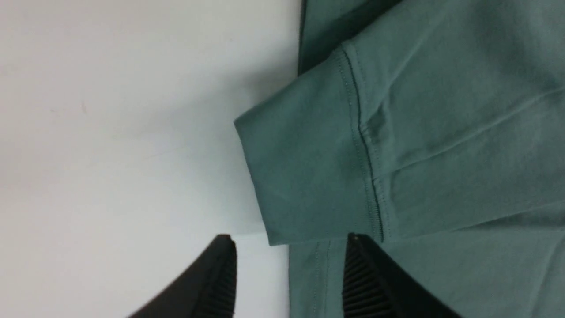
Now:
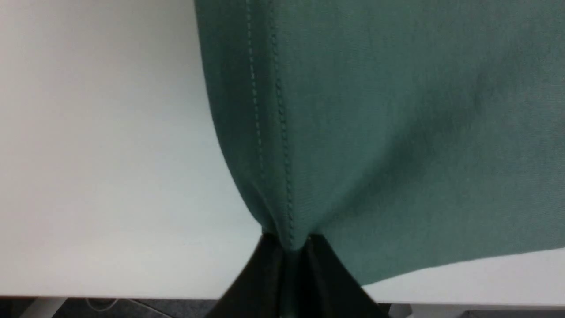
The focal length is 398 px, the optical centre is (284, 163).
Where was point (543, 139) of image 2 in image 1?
out of view
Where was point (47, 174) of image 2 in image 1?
out of view
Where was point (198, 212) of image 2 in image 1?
out of view
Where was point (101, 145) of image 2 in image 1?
out of view
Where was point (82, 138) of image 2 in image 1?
out of view
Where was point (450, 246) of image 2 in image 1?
out of view
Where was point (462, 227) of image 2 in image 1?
out of view
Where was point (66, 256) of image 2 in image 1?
out of view
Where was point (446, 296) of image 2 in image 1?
out of view
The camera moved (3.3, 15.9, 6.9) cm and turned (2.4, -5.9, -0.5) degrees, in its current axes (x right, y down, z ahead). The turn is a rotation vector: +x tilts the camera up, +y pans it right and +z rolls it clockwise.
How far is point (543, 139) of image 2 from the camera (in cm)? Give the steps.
Same point in image 1: out of view, so can't triangulate
Depth by eye ≈ 17.9 cm
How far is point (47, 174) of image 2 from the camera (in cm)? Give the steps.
Same point in image 1: out of view, so can't triangulate
Depth by eye ≈ 18.8 cm
